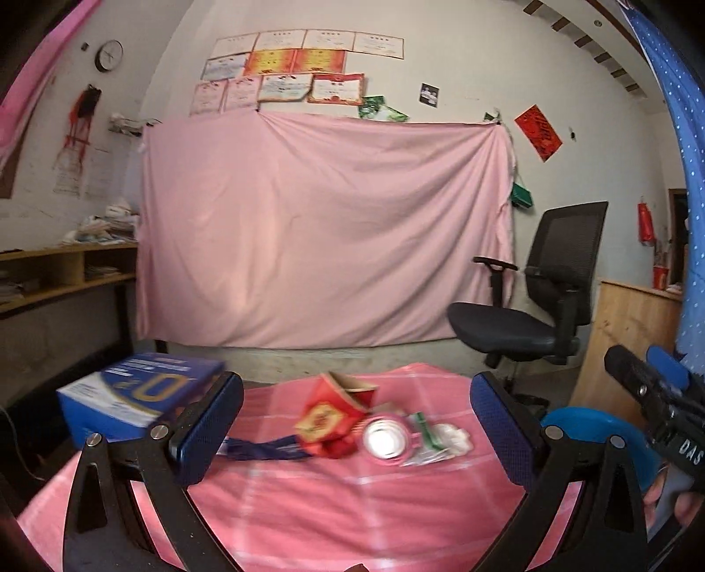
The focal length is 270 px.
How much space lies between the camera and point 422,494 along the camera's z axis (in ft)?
0.603

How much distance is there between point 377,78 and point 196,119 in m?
0.958

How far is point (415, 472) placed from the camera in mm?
215

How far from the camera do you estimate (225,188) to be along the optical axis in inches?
41.92

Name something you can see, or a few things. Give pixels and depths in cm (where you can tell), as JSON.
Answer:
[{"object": "dark blue strap", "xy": [264, 451], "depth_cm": 21.2}, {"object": "blue box", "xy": [132, 396], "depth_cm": 17.3}, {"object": "pink sheet", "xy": [326, 229], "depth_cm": 115.8}, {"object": "pink checked tablecloth", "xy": [308, 506], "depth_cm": 17.0}, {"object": "wooden cabinet", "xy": [624, 317]}, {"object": "black office chair", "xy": [542, 290], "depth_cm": 94.8}]

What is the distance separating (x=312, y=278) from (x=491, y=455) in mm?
1042

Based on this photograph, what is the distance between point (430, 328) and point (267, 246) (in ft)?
2.773

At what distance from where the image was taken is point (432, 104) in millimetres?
1107

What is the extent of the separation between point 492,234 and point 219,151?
54.60 inches

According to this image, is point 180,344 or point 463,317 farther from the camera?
point 180,344

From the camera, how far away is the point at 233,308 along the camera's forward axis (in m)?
1.149

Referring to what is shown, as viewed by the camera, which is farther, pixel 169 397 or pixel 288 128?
pixel 288 128

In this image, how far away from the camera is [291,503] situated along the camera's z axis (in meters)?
0.171

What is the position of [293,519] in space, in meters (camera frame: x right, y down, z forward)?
(-0.048, 0.175, 0.154)

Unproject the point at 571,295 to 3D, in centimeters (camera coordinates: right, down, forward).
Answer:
(59.1, -0.6, 56.2)

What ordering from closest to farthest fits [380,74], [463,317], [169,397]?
1. [169,397]
2. [463,317]
3. [380,74]

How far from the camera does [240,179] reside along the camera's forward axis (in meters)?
1.071

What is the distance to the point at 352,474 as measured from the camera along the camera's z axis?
213mm
